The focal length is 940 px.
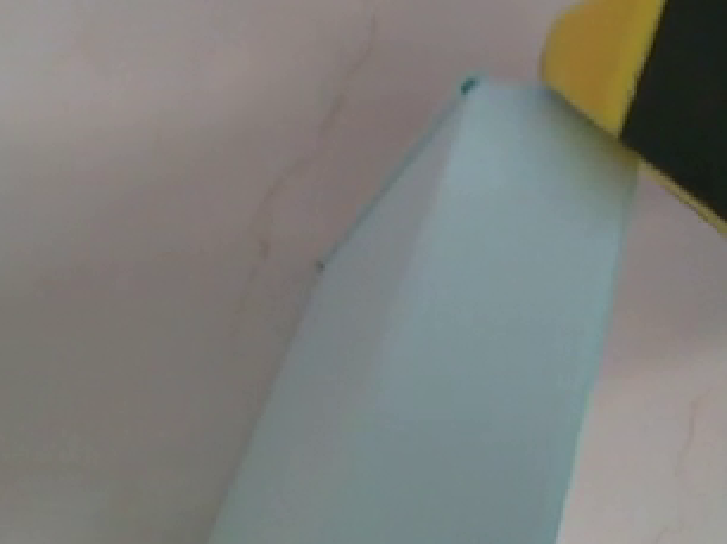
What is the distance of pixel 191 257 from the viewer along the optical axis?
27.9cm

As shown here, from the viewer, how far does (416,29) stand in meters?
0.355

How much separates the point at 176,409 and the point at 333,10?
16.2 cm

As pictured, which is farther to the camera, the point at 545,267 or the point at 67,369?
the point at 67,369

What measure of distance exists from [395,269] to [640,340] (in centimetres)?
17.8

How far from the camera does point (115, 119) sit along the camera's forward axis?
11.35 inches

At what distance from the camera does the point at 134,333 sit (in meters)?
0.263

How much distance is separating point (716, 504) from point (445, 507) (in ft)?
0.654

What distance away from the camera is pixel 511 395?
0.164 m

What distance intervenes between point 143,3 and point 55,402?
0.453 ft

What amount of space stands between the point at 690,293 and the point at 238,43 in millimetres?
192

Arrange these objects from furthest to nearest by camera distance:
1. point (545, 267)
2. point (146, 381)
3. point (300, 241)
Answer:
point (300, 241), point (146, 381), point (545, 267)

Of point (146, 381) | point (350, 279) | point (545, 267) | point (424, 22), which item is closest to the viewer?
point (545, 267)

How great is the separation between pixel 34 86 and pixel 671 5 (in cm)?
19.3

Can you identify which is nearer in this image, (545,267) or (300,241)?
(545,267)

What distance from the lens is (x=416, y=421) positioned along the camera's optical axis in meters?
0.160

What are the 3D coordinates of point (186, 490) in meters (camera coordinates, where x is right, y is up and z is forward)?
(-0.046, -0.057, 0.251)

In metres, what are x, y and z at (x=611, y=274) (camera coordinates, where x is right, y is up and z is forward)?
(0.047, 0.000, 0.175)

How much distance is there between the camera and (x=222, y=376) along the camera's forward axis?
268 millimetres

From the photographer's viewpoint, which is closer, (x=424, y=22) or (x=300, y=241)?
(x=300, y=241)

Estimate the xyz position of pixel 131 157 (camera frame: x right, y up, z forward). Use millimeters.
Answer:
(-70, 35, 285)

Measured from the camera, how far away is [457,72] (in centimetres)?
35.5

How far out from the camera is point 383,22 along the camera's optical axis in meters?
0.350
